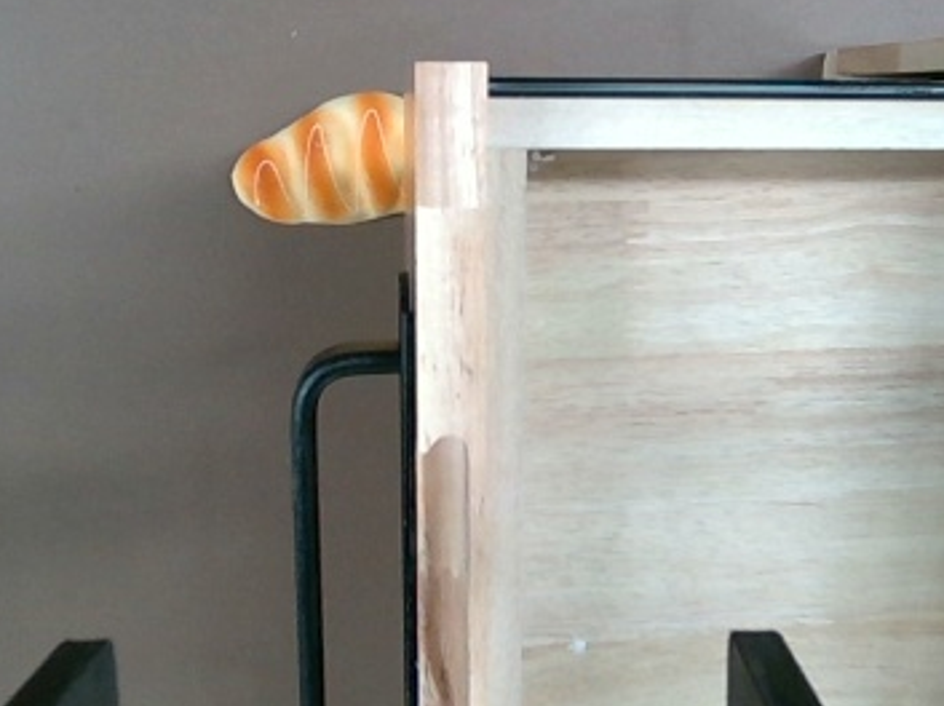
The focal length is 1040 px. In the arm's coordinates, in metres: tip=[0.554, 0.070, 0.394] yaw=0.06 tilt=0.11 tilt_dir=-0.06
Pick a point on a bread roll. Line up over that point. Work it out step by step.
Bread roll: at (324, 156)
Going straight down, the gripper lands at: (399, 409)
Gap right in the picture ≈ -0.028 m
Gap up in the picture ≈ 0.047 m
Picture right, in the arm's axes = (cos(yaw), sin(yaw)) = (cos(0.06), sin(0.06)) = (0.998, 0.060)
Picture up, in the arm's axes = (-sin(yaw), cos(yaw)) = (-0.060, 0.998)
Move = gap right · picture right + gap up · picture up = -0.028 · (0.998, 0.060) + 0.047 · (-0.060, 0.998) = (-0.031, 0.045) m
Goal = tip + move = (0.554, 0.070) + (-0.031, 0.045) = (0.523, 0.115) m
Length of the move = √((-0.031)² + 0.045²) = 0.055 m
Lined up to begin with (within 0.02 m)? 0.055 ≥ 0.02, so no
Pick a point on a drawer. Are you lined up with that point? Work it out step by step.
Drawer: at (830, 394)
Going straight down, the gripper lands at: (399, 409)
Gap right in the picture ≈ 0.153 m
Gap up in the picture ≈ -0.028 m
Picture right, in the arm's axes = (cos(yaw), sin(yaw)) = (cos(0.06), sin(0.06)) = (0.998, 0.060)
Picture up, in the arm's axes = (-sin(yaw), cos(yaw)) = (-0.060, 0.998)
Move = gap right · picture right + gap up · picture up = 0.153 · (0.998, 0.060) + (-0.028) · (-0.060, 0.998) = (0.154, -0.019) m
Goal = tip + move = (0.554, 0.070) + (0.154, -0.019) = (0.708, 0.051) m
Length of the move = √(0.154² + (-0.019)²) = 0.155 m
Lined up (within 0.02 m)? 0.155 ≥ 0.02, so no
